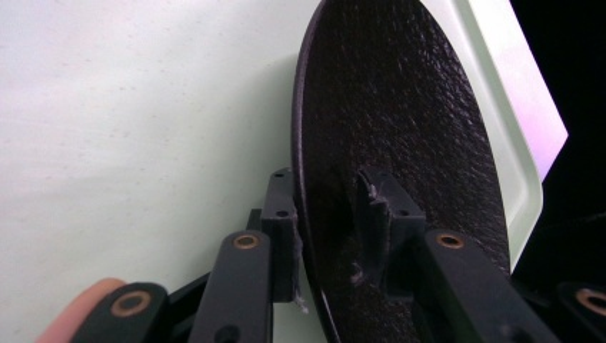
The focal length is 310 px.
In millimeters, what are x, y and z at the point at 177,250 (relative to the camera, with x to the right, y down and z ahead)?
(-48, 30, 119)

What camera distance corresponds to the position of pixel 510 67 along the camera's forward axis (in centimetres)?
34.8

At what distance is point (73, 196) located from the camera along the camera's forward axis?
4.02 inches

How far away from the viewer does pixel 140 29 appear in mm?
124

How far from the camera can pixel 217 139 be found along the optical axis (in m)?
0.137

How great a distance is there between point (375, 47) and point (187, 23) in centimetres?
8.9

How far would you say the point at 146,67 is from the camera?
12.3 centimetres

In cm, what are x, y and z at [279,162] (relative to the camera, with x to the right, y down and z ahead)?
(-1.2, -0.5, 15.7)

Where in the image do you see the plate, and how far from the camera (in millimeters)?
[399,107], 166 millimeters

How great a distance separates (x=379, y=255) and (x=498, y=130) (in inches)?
10.82

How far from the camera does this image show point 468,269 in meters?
0.061

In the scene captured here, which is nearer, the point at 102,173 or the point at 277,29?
the point at 102,173

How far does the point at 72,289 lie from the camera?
9.8cm

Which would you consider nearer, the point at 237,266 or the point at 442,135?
the point at 237,266

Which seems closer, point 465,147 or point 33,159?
point 33,159

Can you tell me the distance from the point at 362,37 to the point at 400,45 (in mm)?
39

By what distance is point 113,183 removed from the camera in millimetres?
109

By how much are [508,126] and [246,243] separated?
31.3 centimetres
